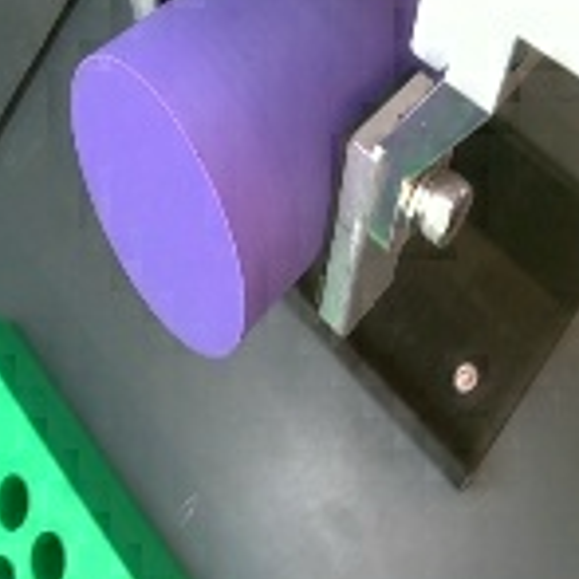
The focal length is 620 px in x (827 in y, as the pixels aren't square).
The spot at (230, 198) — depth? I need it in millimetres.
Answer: 110 mm
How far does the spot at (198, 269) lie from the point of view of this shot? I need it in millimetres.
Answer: 123 mm
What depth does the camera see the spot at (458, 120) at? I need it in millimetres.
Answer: 110 mm
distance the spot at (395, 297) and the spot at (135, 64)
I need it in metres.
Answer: 0.217 m
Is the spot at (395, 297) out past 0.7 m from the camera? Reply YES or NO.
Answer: NO
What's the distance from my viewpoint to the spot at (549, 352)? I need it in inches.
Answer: 11.5 in
